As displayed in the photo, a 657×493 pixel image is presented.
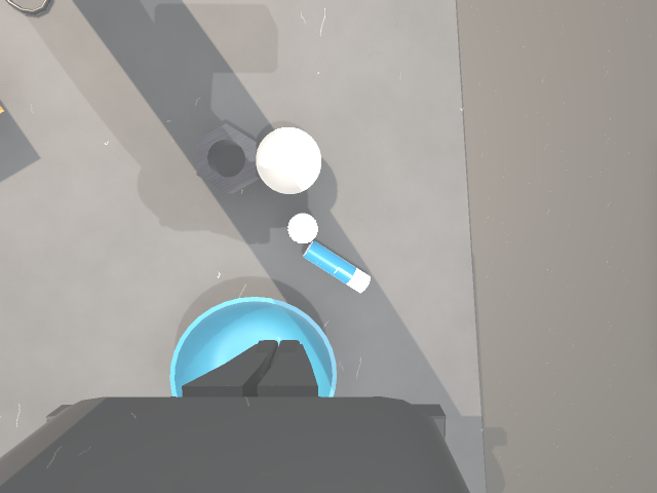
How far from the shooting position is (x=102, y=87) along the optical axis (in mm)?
248

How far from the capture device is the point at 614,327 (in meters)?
1.30

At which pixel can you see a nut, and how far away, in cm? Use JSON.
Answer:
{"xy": [210, 151], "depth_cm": 24.4}

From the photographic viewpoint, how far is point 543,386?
130.8 cm

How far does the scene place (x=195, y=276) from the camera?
0.877ft

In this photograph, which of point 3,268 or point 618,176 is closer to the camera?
point 3,268

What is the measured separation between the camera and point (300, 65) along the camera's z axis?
25.6cm

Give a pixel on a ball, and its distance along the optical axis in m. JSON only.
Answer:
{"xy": [288, 160], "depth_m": 0.221}

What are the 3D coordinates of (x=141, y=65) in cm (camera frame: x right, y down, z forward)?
(-12.7, -12.2, 24.9)

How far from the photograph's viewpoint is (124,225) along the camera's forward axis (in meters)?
0.26

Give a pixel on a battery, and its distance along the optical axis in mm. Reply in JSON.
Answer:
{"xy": [337, 266], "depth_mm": 260}

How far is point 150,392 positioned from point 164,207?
13.8cm

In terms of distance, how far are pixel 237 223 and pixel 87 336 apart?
0.446 ft

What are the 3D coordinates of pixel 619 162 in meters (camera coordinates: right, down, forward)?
(0.977, -0.281, 1.236)

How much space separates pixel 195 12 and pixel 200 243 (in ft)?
0.51

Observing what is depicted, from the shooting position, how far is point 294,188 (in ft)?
0.77

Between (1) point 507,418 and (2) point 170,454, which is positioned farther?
(1) point 507,418

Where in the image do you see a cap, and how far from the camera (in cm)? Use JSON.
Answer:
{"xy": [303, 228], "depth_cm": 24.7}

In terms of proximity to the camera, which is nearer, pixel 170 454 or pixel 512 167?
pixel 170 454

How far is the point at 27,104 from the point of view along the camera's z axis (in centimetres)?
24.6

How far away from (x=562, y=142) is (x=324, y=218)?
126.1cm
